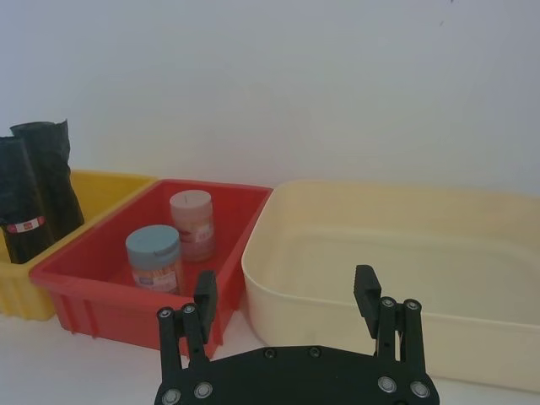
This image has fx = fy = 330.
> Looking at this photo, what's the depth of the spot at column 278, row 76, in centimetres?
45.8 cm
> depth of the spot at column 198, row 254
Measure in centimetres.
40.5 cm
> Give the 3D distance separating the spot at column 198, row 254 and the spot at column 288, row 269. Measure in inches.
4.4 in
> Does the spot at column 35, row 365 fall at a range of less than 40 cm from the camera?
yes
